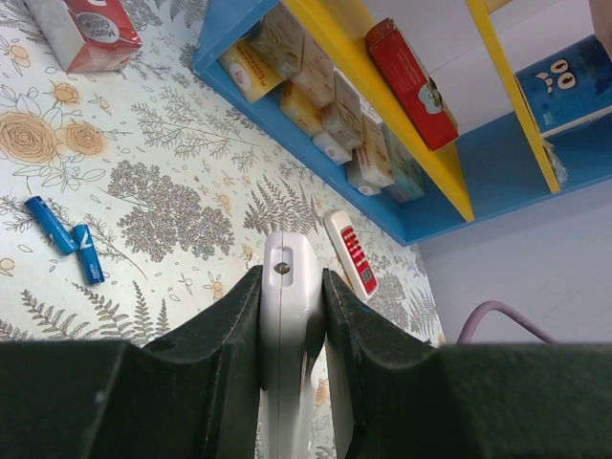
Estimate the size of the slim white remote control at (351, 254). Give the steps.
Actual size ≈ 12.9 cm
Endpoints: (332, 212), (370, 296)
Size in the image = √((370 − 332)² + (296 − 212)²) = 92 px
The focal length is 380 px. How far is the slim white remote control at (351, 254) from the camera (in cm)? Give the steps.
Distance from the camera = focal length × actual size ÷ size in the image = 380 × 12.9 ÷ 92 = 53.3 cm
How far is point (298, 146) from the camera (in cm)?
53.0
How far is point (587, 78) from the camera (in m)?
0.483
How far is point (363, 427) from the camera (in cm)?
6.4
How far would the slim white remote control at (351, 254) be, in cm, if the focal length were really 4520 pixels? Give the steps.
Distance from the camera = focal length × actual size ÷ size in the image = 4520 × 12.9 ÷ 92 = 633.8 cm
